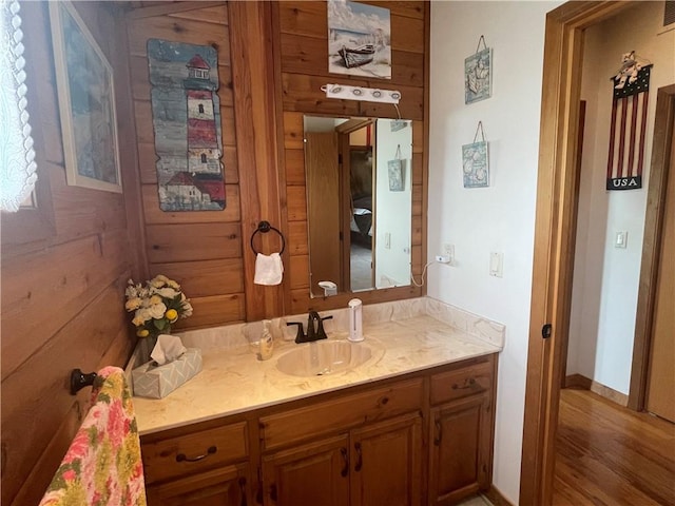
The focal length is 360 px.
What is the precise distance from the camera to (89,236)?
1.05 meters

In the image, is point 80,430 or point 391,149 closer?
point 80,430

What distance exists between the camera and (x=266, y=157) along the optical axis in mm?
1720

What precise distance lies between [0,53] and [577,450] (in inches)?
115

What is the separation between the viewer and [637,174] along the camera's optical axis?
90.9 inches

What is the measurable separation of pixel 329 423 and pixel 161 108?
4.95 feet

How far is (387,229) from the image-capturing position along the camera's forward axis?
206 centimetres

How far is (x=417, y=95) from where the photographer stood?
1.99 metres

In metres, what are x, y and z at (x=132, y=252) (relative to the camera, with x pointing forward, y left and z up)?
(1.54, 0.89, 0.00)

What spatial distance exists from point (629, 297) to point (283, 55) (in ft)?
8.74

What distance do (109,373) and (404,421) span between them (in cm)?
120

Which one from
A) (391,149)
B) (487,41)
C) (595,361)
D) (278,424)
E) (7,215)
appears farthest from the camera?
(595,361)

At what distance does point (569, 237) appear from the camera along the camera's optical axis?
1.42m

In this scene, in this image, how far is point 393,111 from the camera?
76.8 inches

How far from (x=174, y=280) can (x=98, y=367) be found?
64cm

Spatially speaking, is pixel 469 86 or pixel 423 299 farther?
pixel 423 299

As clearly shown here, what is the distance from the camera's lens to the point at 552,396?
1516 mm

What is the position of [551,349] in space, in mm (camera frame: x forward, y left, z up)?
(1471, -881, -398)

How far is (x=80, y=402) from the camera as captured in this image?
0.91 m

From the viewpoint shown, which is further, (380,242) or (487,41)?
(380,242)

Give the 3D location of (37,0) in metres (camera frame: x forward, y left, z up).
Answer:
(0.79, 0.67, 0.56)

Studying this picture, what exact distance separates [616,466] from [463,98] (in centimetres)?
216

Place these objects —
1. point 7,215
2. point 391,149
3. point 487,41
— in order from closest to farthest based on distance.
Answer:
point 7,215 → point 487,41 → point 391,149
